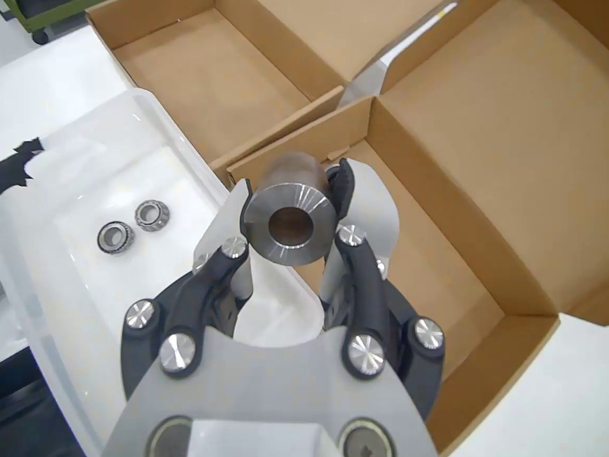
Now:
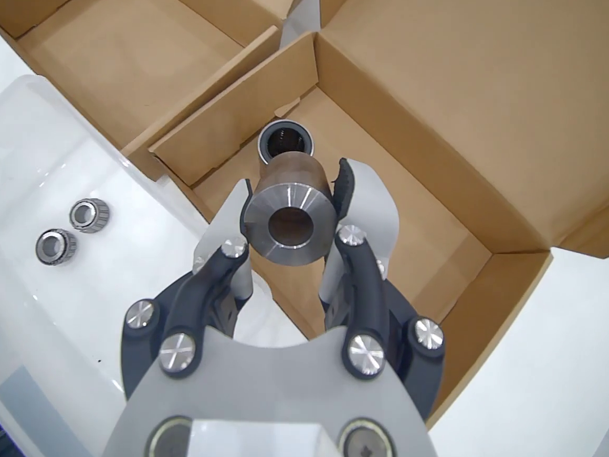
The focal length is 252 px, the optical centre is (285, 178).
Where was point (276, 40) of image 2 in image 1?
[339, 98]
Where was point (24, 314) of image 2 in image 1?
[69, 295]
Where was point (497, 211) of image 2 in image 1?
[515, 274]
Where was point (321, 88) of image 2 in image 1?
[367, 141]
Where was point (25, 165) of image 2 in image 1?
[105, 161]
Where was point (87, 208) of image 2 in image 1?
[152, 208]
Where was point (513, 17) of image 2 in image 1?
[544, 113]
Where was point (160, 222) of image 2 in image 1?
hidden
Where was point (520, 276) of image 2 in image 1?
[529, 336]
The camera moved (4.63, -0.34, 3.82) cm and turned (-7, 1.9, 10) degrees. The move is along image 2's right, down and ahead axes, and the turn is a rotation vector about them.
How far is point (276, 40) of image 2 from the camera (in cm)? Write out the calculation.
In image 1: (339, 98)
Lens distortion: small
Corrected for the turn = (339, 98) rotated by (7, -1.9, -10) degrees = (315, 55)
Parallax in x = 315 − 276 = 39 px
Pixels from centre = 315 − 285 = 30 px
Depth = (focal length × move right − pixels from centre × move ahead) / parallax = (252 × 4.63 − 30 × 3.82) / 39 = (1166.76 − 114.6) / 39 = 1052.16 / 39 = 27.0 cm
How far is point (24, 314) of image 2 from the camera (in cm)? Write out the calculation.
In image 1: (69, 295)
Lens distortion: too large to triangulate
Depth by eye ≈ 24.1 cm
